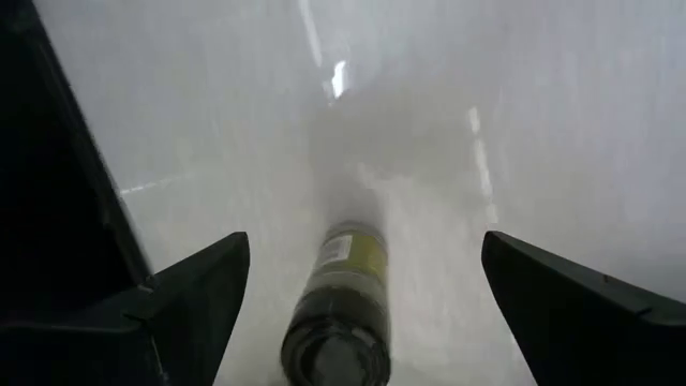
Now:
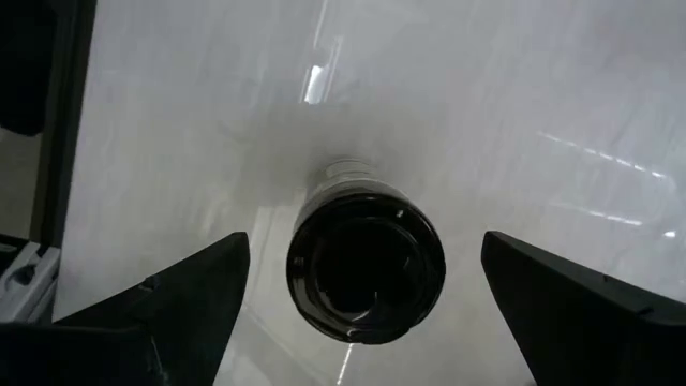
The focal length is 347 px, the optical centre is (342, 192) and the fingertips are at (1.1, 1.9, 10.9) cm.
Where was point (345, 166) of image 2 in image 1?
[342, 247]
